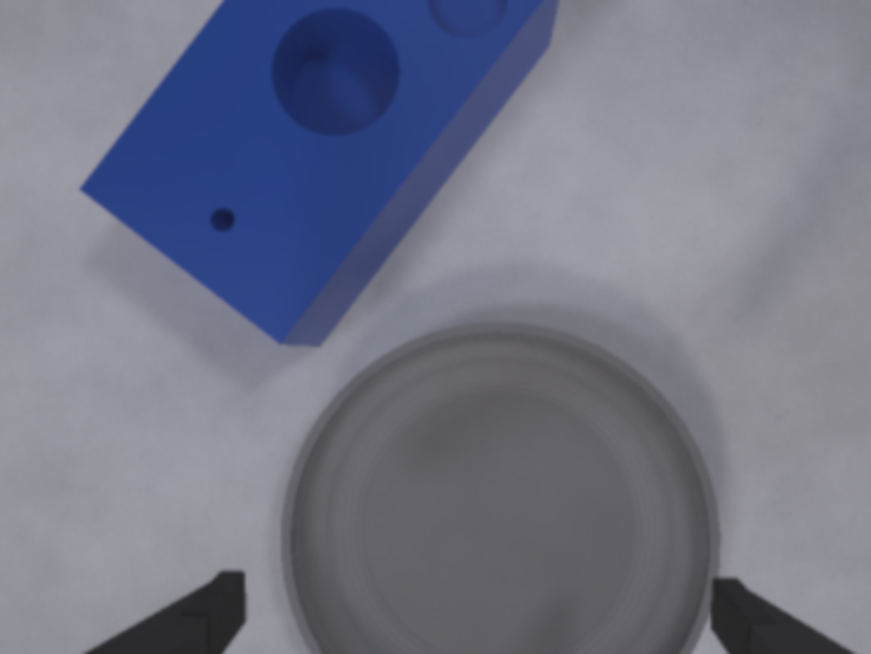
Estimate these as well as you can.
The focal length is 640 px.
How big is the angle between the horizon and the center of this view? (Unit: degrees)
85
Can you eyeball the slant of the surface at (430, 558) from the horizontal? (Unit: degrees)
0
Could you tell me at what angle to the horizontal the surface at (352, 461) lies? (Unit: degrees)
21
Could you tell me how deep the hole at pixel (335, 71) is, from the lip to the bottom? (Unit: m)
0.02
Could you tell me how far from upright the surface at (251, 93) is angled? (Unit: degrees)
90
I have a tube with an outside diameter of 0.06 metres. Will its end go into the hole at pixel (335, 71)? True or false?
false
